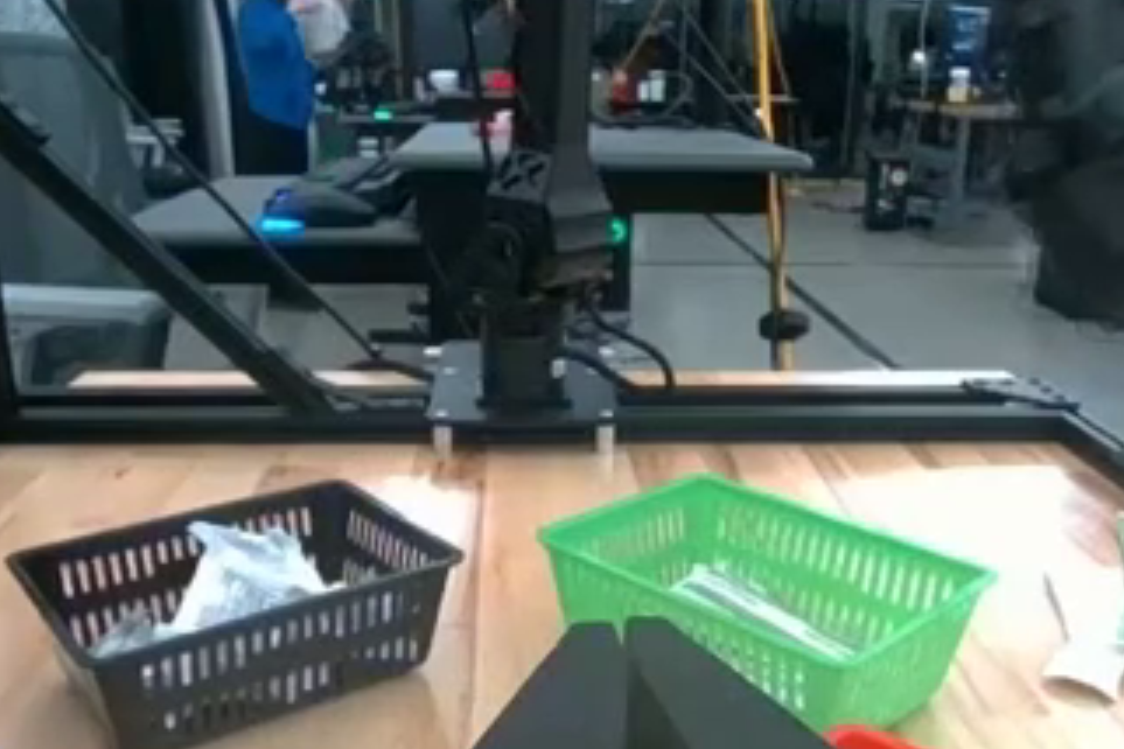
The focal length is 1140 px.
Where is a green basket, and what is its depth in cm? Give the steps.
Position in the image: (884, 593)
Edge pixels: (547, 525), (947, 665)
Apparent size = √((947 - 547)² + (665 - 525)²) = 424 px
Actual size ≈ 17.0 cm
Distance from the camera = focal length × actual size / apparent size = 1140 × 17.0 / 424 = 45.7 cm
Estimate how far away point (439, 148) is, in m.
1.28
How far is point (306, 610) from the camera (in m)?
0.43
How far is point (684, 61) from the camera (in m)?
1.79
